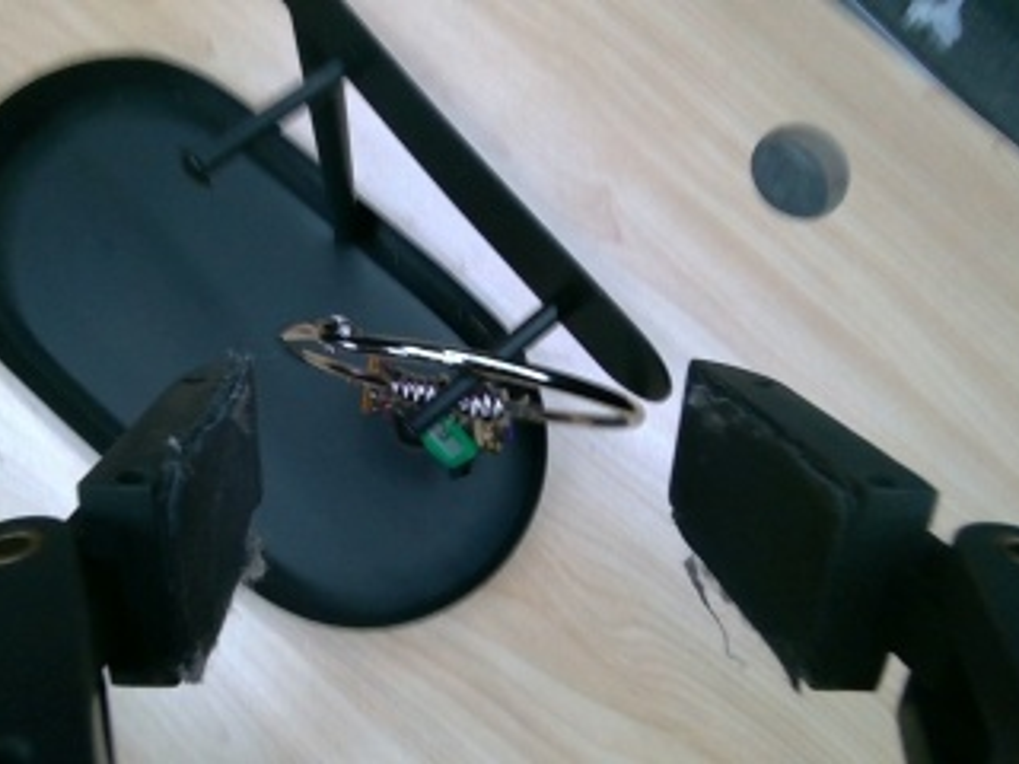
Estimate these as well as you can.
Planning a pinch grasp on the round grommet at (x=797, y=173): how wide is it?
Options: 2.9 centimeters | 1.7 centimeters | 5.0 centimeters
5.0 centimeters
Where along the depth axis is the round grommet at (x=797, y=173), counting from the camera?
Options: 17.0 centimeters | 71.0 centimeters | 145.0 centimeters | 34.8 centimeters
34.8 centimeters
